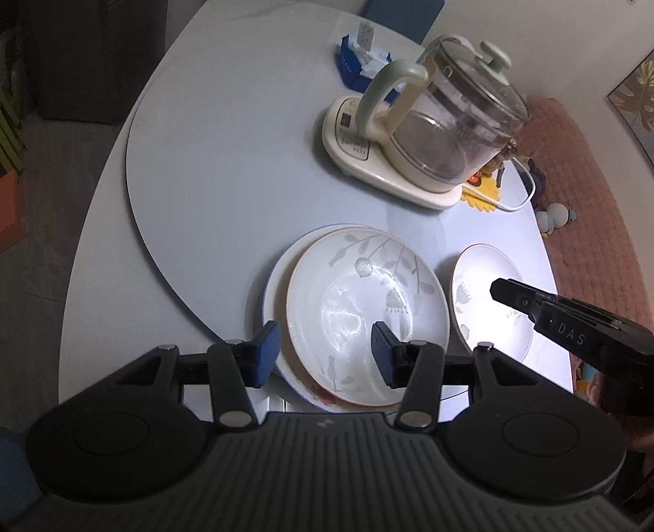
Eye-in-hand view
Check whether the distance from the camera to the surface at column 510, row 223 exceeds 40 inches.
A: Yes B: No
B: No
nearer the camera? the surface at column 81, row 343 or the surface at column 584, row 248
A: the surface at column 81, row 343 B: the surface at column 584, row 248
A: the surface at column 81, row 343
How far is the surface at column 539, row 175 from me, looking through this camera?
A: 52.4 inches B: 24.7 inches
A: 52.4 inches
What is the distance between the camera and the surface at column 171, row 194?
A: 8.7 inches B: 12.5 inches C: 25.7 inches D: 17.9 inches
B: 12.5 inches
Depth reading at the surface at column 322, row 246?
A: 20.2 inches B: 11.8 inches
B: 11.8 inches
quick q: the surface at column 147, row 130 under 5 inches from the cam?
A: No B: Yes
A: No
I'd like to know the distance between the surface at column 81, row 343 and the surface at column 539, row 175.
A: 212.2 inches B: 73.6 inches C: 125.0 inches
B: 73.6 inches
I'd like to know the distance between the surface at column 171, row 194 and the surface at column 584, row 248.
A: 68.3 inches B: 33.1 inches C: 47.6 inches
A: 68.3 inches
